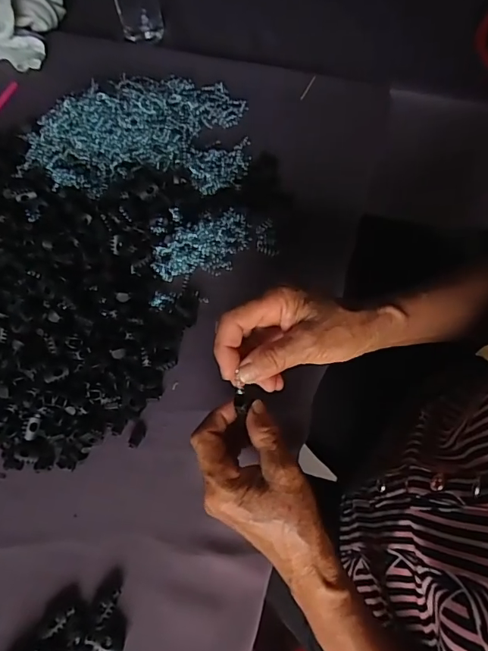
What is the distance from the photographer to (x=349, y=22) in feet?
2.279

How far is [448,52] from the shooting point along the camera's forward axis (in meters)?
0.720

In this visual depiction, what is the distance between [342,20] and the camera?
0.690 meters

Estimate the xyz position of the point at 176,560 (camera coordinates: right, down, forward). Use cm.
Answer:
(-5.4, 18.6, 36.6)

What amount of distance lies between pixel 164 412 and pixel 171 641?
0.568 feet

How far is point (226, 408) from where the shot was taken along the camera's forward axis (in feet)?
1.094

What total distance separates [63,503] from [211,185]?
1.156 ft

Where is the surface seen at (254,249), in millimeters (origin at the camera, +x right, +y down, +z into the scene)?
(10, -80, 489)

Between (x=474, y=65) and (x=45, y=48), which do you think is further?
(x=474, y=65)

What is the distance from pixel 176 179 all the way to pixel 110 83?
0.203 m

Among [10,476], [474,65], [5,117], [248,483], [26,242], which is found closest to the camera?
[248,483]

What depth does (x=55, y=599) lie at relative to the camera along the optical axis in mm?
355

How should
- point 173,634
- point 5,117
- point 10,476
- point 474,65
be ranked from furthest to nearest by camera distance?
point 474,65, point 5,117, point 10,476, point 173,634

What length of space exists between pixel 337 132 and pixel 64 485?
0.536 meters

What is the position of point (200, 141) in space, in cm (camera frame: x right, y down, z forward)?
(-5.3, -22.1, 55.5)

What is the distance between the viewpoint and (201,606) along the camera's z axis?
35.2 centimetres

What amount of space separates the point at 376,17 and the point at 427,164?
23.9 centimetres

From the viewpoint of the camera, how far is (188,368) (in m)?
0.435

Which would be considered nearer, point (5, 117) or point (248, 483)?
point (248, 483)

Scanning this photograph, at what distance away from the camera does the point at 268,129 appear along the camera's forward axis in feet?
2.005

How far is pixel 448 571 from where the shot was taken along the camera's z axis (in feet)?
0.809

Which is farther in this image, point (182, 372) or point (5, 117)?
point (5, 117)

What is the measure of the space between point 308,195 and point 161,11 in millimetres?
393
